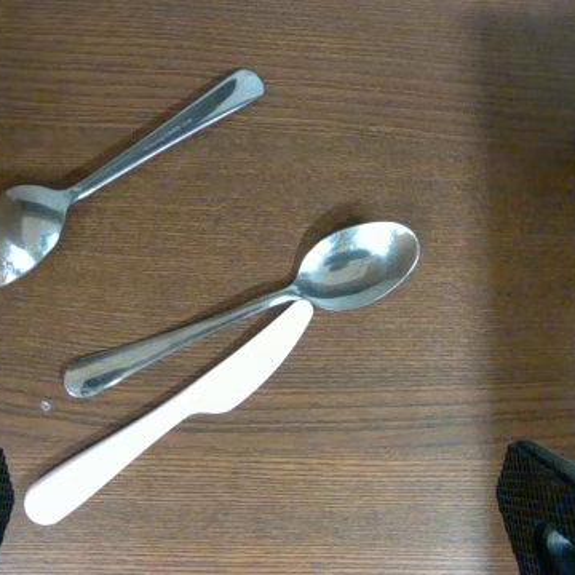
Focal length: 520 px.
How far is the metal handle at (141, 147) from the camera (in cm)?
28.4
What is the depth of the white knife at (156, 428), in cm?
26.1
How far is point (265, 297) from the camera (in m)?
0.274
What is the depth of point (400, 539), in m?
0.267
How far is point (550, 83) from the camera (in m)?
0.301
